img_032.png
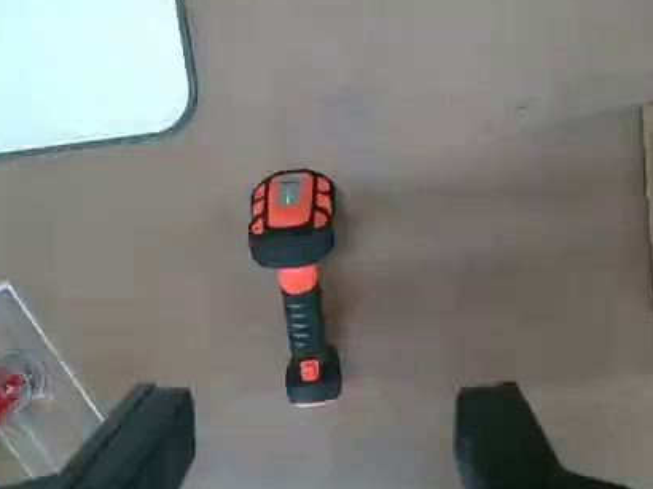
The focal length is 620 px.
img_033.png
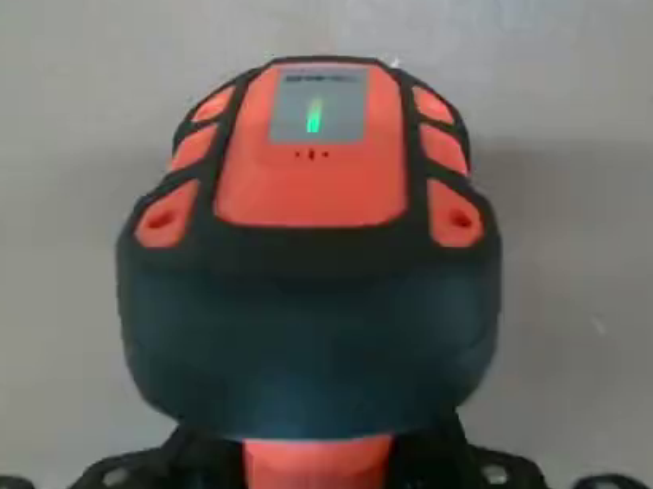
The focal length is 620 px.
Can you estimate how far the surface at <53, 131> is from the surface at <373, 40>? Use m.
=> 0.102
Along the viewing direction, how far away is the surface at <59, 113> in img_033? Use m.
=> 0.192
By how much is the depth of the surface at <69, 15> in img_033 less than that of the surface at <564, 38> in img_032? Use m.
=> 0.329
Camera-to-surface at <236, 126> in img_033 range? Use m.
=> 0.103
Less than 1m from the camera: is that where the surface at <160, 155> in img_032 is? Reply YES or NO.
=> YES.
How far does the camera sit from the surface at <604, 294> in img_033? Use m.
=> 0.191
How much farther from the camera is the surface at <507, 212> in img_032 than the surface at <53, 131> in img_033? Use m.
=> 0.358
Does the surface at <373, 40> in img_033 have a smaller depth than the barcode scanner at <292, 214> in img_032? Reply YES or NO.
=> YES.
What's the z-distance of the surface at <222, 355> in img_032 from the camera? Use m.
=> 0.610
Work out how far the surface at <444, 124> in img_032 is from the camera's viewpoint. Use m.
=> 0.540
